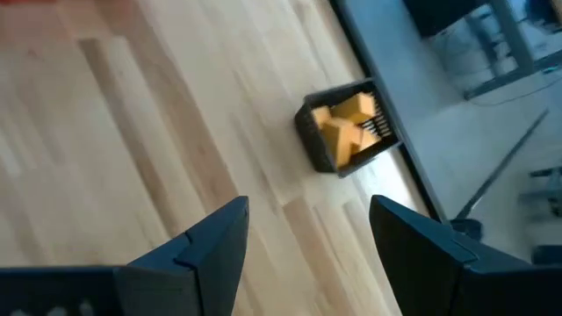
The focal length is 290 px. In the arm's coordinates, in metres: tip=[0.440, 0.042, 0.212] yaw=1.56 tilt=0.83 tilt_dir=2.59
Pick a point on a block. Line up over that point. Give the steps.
Block: pixel (356, 109)
Going straight down, the gripper lands at: (190, 236)
Error right in the image ≈ 0.198 m
Error up in the image ≈ 0.177 m
Image right, in the arm's axes = (cos(yaw), sin(yaw)) = (cos(1.56), sin(1.56)) = (0.011, 1.000)
Image up, in the arm's axes = (-sin(yaw), cos(yaw)) = (-1.000, 0.011)
Move = error right × image right + error up × image up = 0.198 × (0.011, 1.000) + 0.177 × (-1.000, 0.011) = (-0.175, 0.200) m
Target = tip + move = (0.440, 0.042) + (-0.175, 0.200) = (0.265, 0.242) m
Length of the move = √((-0.175)² + 0.200²) = 0.266 m
Lined up before the move (within 0.02 m)? 0.266 ≥ 0.02, so no
